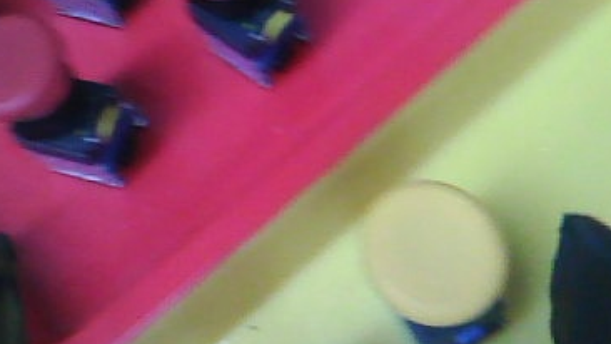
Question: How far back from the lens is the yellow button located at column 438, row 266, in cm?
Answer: 21.6 centimeters

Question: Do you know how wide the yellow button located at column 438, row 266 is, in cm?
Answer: 3.6 centimeters

